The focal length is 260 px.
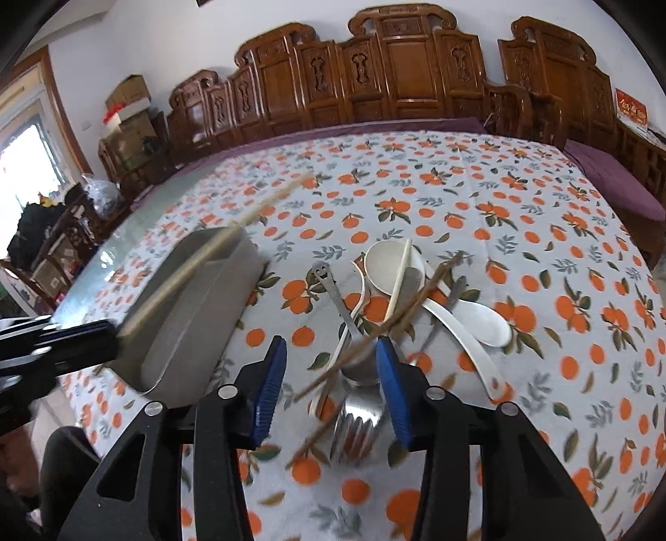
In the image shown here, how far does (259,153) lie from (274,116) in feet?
2.50

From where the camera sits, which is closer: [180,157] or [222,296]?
[222,296]

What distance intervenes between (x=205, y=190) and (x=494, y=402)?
0.71 meters

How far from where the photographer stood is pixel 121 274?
1.373 ft

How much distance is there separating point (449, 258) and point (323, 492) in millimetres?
239

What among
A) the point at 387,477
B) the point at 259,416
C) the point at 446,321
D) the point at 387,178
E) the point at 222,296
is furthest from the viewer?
the point at 387,178

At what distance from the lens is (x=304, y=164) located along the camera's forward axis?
1.684ft

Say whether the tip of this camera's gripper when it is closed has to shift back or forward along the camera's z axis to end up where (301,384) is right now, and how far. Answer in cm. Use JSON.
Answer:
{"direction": "forward", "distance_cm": 6.3}

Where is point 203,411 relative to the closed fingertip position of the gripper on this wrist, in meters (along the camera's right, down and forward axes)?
(-0.041, 0.004, -0.064)

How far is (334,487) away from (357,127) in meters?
1.22

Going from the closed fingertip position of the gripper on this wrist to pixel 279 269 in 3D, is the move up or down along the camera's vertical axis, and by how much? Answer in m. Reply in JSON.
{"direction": "up", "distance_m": 0.050}

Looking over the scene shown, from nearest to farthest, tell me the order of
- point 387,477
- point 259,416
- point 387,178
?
point 259,416, point 387,477, point 387,178

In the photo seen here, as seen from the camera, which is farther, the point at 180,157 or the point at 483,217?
the point at 180,157

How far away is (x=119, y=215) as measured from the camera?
1.34 m

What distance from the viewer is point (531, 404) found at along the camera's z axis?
130 millimetres

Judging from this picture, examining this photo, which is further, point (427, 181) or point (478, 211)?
point (427, 181)

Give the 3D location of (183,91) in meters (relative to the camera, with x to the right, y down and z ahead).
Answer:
(-1.066, -1.363, 1.233)

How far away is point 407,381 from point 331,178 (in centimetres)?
40.9

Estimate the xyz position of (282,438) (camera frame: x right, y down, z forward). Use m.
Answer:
(-0.037, 0.118, 0.164)

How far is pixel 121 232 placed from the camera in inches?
25.22

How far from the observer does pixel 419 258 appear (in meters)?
0.23

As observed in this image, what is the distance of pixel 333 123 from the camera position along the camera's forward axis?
114.0 centimetres

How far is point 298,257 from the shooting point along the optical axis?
29.9 cm

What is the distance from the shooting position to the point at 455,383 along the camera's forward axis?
16.2 centimetres

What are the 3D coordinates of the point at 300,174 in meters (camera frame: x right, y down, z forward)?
(-0.062, -0.211, 0.477)

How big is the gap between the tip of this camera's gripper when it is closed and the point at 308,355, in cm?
8.7

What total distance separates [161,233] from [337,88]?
1.09m
